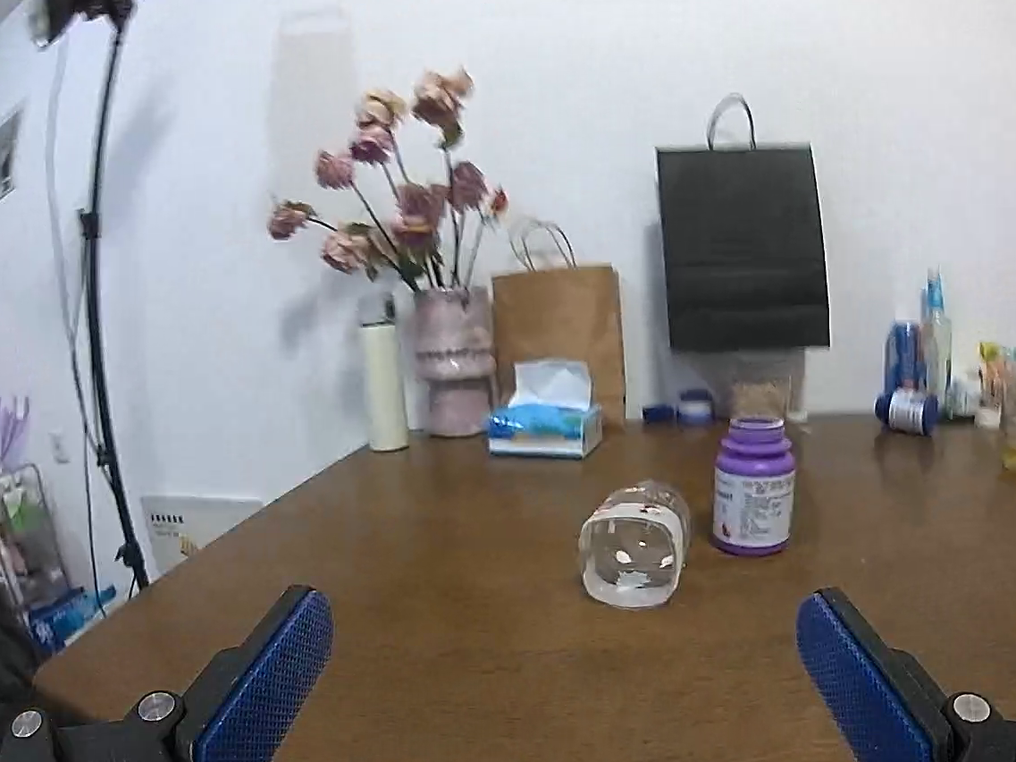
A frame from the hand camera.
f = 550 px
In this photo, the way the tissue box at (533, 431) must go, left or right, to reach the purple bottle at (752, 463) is right.
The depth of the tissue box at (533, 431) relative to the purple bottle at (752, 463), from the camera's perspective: farther.
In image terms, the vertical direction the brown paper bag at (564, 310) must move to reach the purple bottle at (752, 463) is down.
